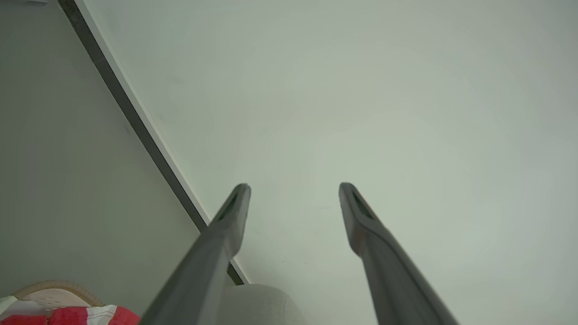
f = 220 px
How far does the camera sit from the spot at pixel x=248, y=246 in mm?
The spot at pixel x=248, y=246 sits about 881 millimeters away.
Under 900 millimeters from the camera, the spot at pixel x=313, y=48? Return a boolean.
true
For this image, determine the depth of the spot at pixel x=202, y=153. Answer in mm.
Roughly 686 millimeters from the viewpoint.
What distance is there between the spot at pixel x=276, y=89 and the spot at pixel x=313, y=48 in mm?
Close to 138 millimeters.
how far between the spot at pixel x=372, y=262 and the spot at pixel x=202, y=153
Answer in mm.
I'd say 691 millimeters.
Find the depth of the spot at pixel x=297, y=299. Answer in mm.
The camera is 1045 millimeters from the spot at pixel x=297, y=299.
